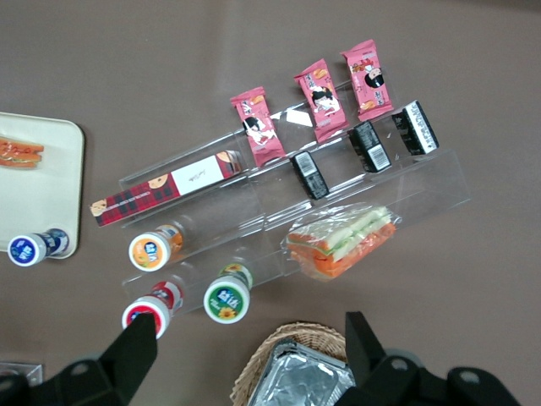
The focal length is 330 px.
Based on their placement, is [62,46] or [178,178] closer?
[178,178]

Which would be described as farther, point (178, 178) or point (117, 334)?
point (117, 334)

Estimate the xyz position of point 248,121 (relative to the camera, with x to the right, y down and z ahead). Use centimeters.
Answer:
(-4.2, -13.5, 53.6)

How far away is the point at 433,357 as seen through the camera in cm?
63.5

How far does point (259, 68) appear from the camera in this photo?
594mm

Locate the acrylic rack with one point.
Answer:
(405,203)

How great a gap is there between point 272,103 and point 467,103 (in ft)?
1.162

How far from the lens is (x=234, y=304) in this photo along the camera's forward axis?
1.304 ft

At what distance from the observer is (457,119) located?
59.1cm

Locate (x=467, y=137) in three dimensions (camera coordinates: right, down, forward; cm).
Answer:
(35.6, -12.1, 59.3)

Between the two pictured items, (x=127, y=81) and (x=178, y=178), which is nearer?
(x=178, y=178)

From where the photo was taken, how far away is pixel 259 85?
0.597m

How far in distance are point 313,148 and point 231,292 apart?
317 millimetres

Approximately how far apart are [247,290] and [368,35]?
0.492 meters

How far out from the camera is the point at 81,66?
604mm

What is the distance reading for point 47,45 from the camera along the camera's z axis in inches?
23.74

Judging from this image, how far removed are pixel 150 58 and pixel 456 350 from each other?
80.9 centimetres

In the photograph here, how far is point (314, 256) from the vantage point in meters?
0.381
